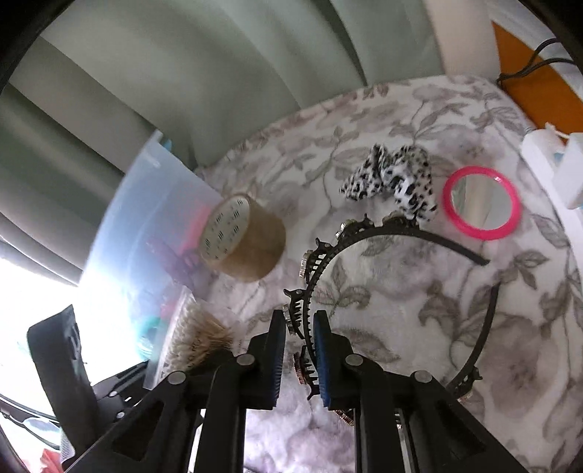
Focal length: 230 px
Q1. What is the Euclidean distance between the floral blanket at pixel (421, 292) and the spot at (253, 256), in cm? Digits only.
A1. 15.2

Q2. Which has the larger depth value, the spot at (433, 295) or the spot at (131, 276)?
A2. spot at (131, 276)

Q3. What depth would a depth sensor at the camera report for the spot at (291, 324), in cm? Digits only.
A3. 12.0

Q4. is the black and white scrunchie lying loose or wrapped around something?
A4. lying loose

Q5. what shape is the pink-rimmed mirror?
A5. round

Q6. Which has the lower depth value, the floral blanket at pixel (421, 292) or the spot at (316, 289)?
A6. floral blanket at pixel (421, 292)

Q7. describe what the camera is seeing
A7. A black gripper reaches over a bed with floral fabric where a black headband, a roll of tape, a patterned scrunchie, a small pink-rimmed mirror and a translucent bin are lying.

